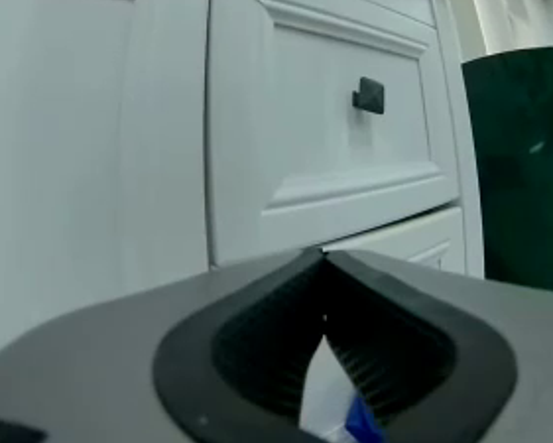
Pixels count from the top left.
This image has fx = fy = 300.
From where this photo was taken, how far away is the surface at (483, 73), in meters?

approx. 0.50 meters

What's the depth to the surface at (93, 209), in meters?

approx. 0.16 meters

Of the surface at (239, 50) and the surface at (422, 239), which is a longer way from the camera?

the surface at (422, 239)

Is it the surface at (370, 367) or the surface at (404, 172) that's farther from the camera?

the surface at (404, 172)

what depth is the surface at (447, 12) at
I need it in meters.

approx. 0.30 meters

